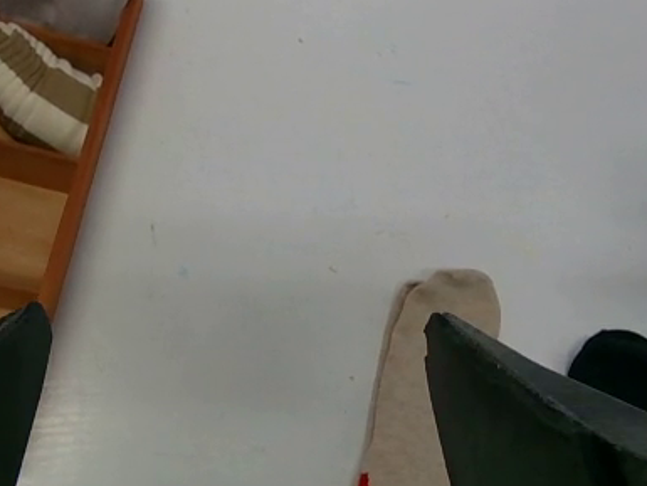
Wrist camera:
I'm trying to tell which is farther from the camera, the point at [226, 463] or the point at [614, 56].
It's the point at [614, 56].
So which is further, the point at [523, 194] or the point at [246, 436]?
The point at [523, 194].
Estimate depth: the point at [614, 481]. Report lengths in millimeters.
Somewhere near 73 millimetres.
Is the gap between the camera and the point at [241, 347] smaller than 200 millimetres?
Nope
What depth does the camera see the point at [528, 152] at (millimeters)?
Close to 566 millimetres.
